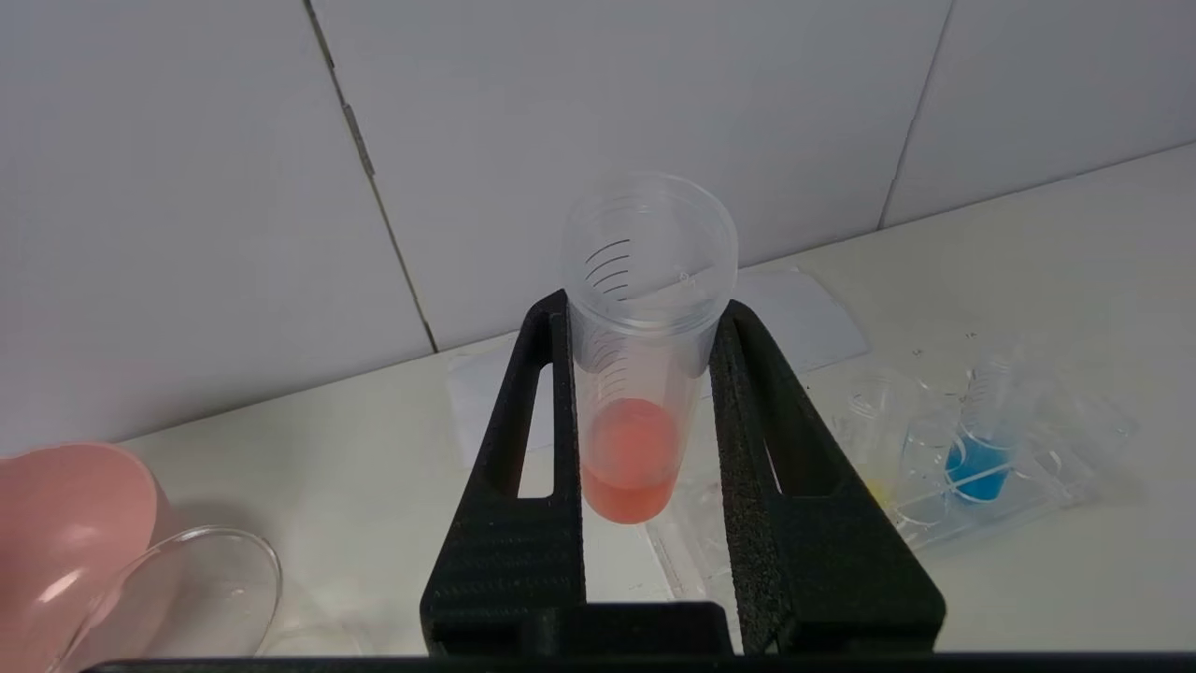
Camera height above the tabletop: 33.9 cm
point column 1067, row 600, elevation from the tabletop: 0.0 cm
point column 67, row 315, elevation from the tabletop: 11.0 cm
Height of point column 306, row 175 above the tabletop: 16.2 cm
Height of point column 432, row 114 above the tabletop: 18.1 cm
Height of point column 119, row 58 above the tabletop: 24.0 cm
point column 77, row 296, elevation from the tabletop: 12.1 cm
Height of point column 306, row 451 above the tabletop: 0.0 cm
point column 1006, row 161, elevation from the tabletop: 3.6 cm
